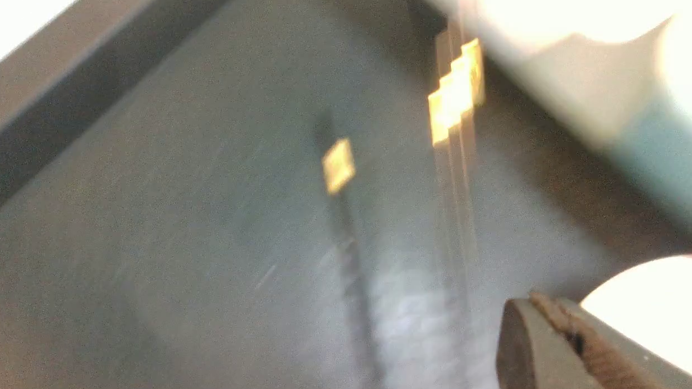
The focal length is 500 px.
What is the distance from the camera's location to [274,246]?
258 millimetres

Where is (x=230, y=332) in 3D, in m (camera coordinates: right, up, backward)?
(-0.055, -0.067, -0.243)

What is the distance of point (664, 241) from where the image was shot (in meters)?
0.281

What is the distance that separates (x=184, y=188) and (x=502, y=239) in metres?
0.171

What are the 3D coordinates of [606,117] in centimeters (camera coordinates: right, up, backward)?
(14.0, 4.1, -27.2)

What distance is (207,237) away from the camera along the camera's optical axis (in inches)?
10.07

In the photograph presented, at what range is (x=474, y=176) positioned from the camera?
28.2 centimetres

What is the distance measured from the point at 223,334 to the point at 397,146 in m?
0.135

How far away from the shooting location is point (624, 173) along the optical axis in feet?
0.932

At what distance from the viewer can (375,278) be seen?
0.259 m

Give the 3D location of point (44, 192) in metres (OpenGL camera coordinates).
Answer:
(-0.149, 0.001, -0.254)

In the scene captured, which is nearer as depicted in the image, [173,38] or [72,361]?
[72,361]

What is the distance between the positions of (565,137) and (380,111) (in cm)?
10.8

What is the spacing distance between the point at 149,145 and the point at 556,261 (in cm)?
22.5

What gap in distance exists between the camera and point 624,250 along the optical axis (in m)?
0.278

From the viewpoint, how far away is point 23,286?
23.9 cm

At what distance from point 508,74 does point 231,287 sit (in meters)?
0.198

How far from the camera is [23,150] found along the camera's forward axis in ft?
0.828

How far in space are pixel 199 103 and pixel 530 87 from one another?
0.619ft
